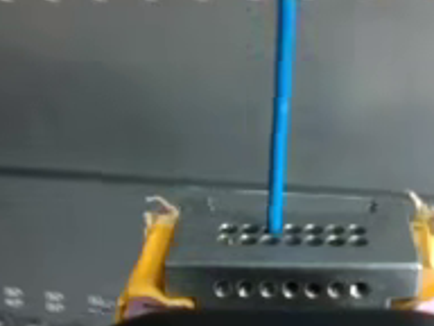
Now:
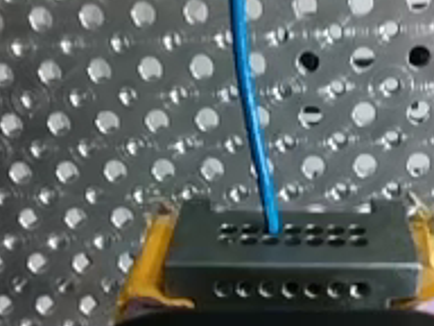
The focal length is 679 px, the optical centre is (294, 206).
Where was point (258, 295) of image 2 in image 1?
moved
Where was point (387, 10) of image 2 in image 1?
out of view
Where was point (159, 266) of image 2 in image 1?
on the gripper
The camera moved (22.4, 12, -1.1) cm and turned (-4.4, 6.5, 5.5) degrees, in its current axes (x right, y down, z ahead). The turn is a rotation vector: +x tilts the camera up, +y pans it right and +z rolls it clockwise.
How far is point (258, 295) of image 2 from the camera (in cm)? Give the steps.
Match in image 1: it moved, so can't triangulate
Depth ≈ 11.3 cm
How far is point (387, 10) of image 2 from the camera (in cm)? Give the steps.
Match in image 1: out of view, so can't triangulate
Depth ≈ 25.5 cm
